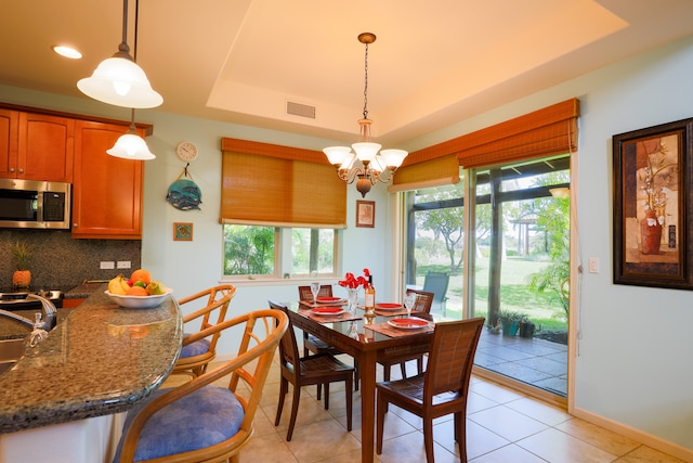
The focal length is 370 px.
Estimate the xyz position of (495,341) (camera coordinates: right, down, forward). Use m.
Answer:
(1.46, 1.07, 3.63)

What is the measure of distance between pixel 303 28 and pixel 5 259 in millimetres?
3142

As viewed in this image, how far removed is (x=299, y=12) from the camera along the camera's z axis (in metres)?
2.58

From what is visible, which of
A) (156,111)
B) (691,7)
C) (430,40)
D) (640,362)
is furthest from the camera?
(156,111)

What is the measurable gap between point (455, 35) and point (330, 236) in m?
2.71

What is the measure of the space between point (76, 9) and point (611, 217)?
3.67 metres

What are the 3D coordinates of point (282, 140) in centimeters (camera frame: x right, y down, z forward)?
(-76, -107, 434)

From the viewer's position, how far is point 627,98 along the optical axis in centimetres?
258

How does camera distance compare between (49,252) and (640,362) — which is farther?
(49,252)

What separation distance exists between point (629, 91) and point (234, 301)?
3942mm

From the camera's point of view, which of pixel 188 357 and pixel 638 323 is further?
pixel 638 323

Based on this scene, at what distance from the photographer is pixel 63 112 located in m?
3.10

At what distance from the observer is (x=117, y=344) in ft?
3.72

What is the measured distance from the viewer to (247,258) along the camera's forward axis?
4.26m

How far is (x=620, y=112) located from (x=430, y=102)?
64.3 inches

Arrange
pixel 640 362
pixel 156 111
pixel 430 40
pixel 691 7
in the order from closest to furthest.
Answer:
pixel 691 7 → pixel 640 362 → pixel 430 40 → pixel 156 111

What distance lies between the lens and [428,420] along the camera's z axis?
6.40 ft

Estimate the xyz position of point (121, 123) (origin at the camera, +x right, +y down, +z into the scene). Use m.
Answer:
(-1.98, -0.95, 3.25)

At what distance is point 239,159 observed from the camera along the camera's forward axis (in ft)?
13.4

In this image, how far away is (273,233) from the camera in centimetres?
441

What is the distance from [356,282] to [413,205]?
89.9 inches

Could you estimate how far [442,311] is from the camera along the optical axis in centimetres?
423
